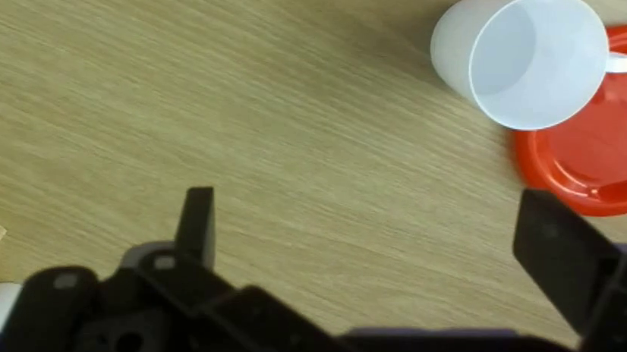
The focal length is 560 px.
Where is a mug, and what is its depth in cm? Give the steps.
Pixel: (562, 63)
Edges: (434, 67), (611, 55)
Apparent size = sqrt((611 - 434)^2 + (67 - 55)^2) = 177 px
Actual size: about 10.0 cm
Depth = focal length * actual size / apparent size = 560 * 10.0 / 177 = 31.6 cm
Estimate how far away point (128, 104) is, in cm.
39.2
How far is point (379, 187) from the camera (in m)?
0.409
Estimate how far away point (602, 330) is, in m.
0.089
